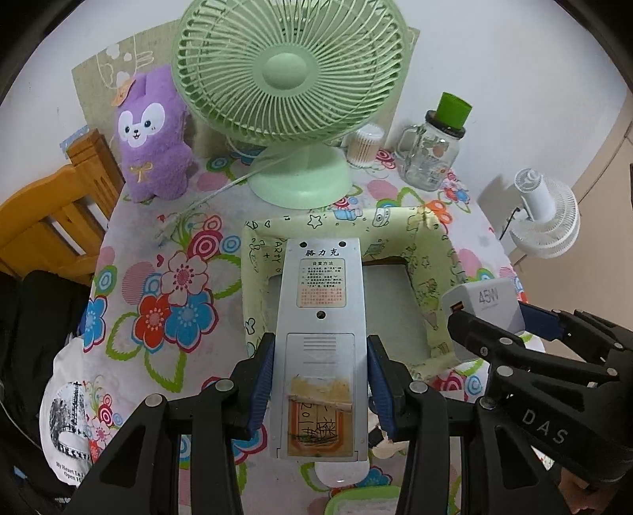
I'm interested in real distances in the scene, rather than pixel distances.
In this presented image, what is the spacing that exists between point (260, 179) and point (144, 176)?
189 mm

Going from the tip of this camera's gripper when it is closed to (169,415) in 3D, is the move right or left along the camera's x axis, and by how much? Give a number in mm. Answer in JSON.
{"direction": "left", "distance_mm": 51}

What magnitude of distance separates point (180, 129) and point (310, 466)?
18.38 inches

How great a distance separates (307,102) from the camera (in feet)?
0.559

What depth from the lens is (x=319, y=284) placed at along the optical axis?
127 millimetres

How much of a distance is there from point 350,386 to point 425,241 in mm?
201

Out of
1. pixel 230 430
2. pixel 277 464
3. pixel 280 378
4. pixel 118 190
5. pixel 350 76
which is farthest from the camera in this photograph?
pixel 118 190

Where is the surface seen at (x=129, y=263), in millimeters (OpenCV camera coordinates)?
(-275, -19, 273)

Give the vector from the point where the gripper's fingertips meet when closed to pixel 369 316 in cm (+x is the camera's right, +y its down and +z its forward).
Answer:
(5.8, 1.1, 14.0)

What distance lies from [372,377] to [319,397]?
24 millimetres

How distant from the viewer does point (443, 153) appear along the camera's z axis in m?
0.325

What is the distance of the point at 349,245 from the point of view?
139 millimetres

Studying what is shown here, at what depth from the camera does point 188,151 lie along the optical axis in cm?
30.4

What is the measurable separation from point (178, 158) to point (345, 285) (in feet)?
1.106

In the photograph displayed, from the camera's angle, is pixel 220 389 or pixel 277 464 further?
pixel 277 464

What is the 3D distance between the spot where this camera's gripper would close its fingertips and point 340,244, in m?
0.056

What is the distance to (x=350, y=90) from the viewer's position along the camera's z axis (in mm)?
161

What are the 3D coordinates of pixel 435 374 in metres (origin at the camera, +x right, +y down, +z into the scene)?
(0.087, 0.073, 0.155)

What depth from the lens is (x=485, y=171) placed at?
567 millimetres

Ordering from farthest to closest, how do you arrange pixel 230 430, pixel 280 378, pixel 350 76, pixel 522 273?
pixel 522 273
pixel 350 76
pixel 280 378
pixel 230 430

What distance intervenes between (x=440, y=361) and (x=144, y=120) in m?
0.451

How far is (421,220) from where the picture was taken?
24.0 centimetres

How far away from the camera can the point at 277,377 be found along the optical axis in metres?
0.100

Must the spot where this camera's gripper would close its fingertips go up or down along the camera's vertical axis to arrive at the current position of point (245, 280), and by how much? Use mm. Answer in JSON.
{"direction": "up", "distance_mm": 32}

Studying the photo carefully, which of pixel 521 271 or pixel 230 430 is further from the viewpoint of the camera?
pixel 521 271

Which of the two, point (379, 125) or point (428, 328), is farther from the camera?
point (379, 125)

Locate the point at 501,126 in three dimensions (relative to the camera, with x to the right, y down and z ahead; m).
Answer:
(0.487, -0.399, 0.415)
